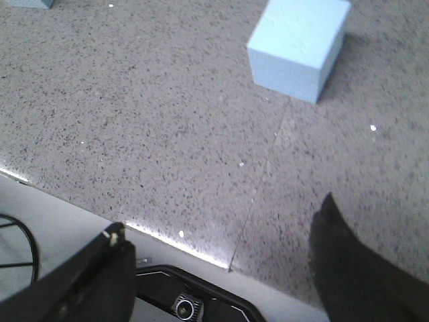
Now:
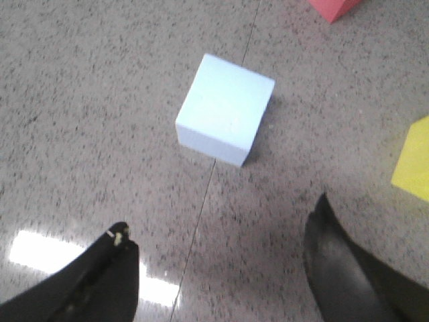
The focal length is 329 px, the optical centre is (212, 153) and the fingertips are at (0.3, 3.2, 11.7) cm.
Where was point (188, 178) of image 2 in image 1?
[262, 115]
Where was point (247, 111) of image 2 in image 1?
[319, 31]
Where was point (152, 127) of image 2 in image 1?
[230, 69]
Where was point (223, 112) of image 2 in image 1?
[293, 34]
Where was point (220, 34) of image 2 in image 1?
out of view
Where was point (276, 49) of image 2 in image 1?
out of view
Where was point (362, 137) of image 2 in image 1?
out of view
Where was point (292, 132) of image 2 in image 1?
[375, 69]
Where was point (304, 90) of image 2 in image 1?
[390, 27]
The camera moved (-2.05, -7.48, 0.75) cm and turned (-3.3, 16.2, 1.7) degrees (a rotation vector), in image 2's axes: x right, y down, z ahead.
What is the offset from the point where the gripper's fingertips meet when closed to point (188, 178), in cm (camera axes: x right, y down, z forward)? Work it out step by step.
Same point in image 1: (262, 115)
Lens distortion: small
With the camera's turn undone = (262, 115) rotated by (3.3, -16.2, -1.7) degrees = (167, 96)
Disparity in y = 96 - 178 = -82 px
Pixels from centre = 96 - 153 = -57 px
Depth = (focal length · move down - pixels from centre · move ahead) / disparity = (329 · (-7.48) - (-57) · 0.75) / (-82) = (-2460.92 - (-42.75)) / (-82) = -2418.17 / (-82) = 29.5 cm
Right of the camera = (x - centre x) · depth / focal length = (188 - 212) · 29.5 / 329 = -2.2 cm
Down from the camera = (y - centre y) · depth / focal length = (178 - 153) · 29.5 / 329 = 2.2 cm
Offset = (right, down, depth) - fingertips = (-2.2, 2.2, 29.5) - (0.3, 3.2, 11.7) = (-2.5, -1.0, 17.8) cm
Between the fingers? no
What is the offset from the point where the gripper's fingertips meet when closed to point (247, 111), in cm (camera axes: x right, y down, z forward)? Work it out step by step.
Same point in image 1: (319, 31)
Lens distortion: small
With the camera's turn undone = (319, 31) rotated by (3.3, -16.2, -1.7) degrees = (220, 14)
Disparity in y = 14 - 111 = -97 px
Pixels from centre = 14 - 153 = -139 px
Depth = (focal length · move down - pixels from centre · move ahead) / disparity = (329 · (-7.48) - (-139) · 0.75) / (-97) = (-2460.92 - (-104.25)) / (-97) = -2356.67 / (-97) = 24.3 cm
Right of the camera = (x - centre x) · depth / focal length = (247 - 212) · 24.3 / 329 = 2.6 cm
Down from the camera = (y - centre y) · depth / focal length = (111 - 153) · 24.3 / 329 = -3.1 cm
Offset = (right, down, depth) - fingertips = (2.6, -3.1, 24.3) - (0.3, 3.2, 11.7) = (2.3, -6.3, 12.6) cm
Between the fingers? no
